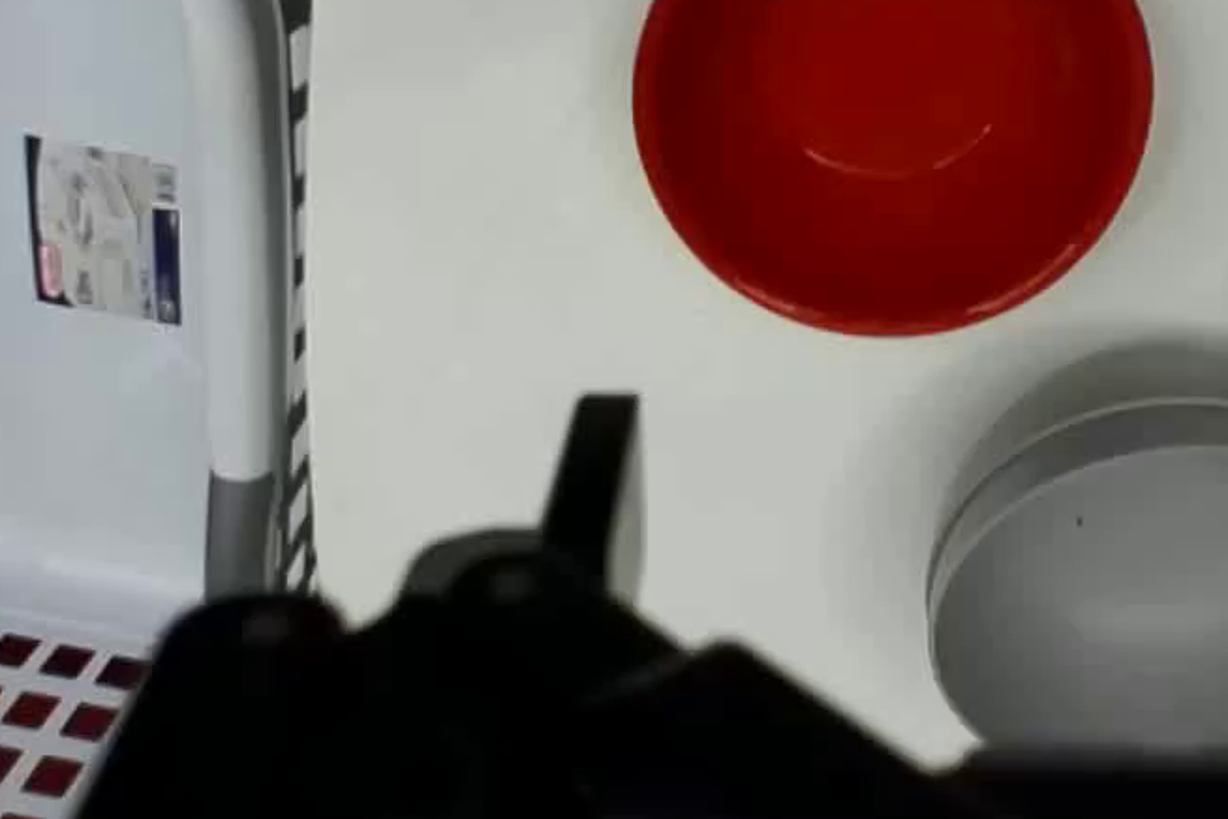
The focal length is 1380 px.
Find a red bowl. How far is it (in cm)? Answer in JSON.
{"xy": [890, 51], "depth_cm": 48.2}
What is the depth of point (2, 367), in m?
0.925
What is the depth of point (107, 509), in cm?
97.6
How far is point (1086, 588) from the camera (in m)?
0.562
